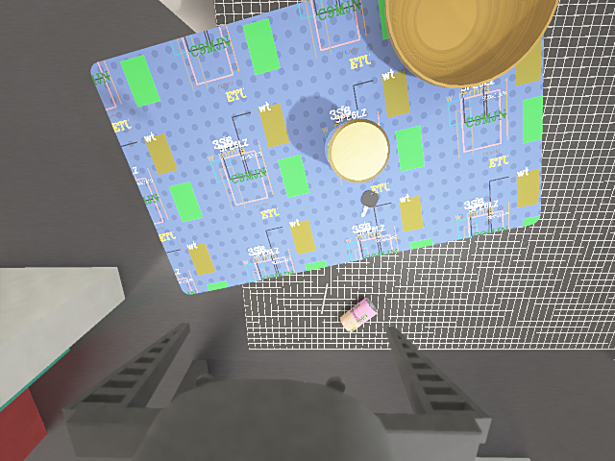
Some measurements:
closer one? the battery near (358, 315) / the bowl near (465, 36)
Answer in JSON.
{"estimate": "bowl"}
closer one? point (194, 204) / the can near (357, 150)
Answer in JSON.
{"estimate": "can near (357, 150)"}
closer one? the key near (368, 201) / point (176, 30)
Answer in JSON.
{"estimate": "key near (368, 201)"}
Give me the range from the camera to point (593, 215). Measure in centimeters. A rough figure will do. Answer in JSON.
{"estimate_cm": 47}
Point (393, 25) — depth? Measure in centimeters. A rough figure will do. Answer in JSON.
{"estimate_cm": 37}
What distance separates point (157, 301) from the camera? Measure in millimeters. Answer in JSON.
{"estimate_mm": 1385}
